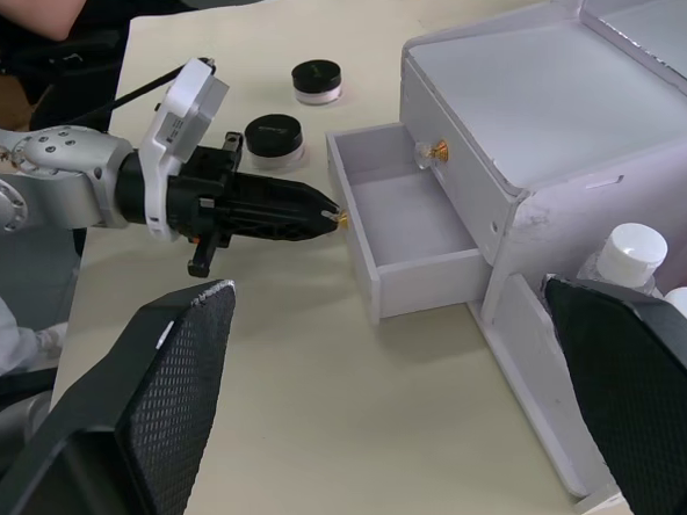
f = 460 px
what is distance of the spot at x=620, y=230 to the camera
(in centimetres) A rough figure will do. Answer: From the lens, the spot at x=620, y=230 is about 21 cm away.
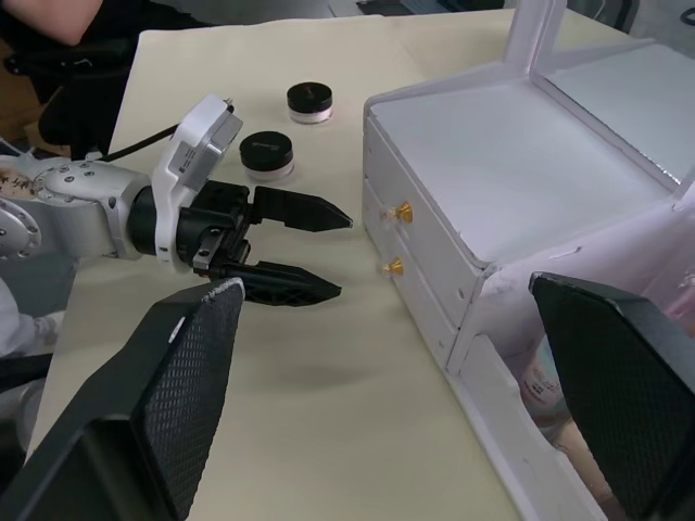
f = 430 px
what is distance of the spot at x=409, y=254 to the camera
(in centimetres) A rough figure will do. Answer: From the lens, the spot at x=409, y=254 is about 29 cm away.
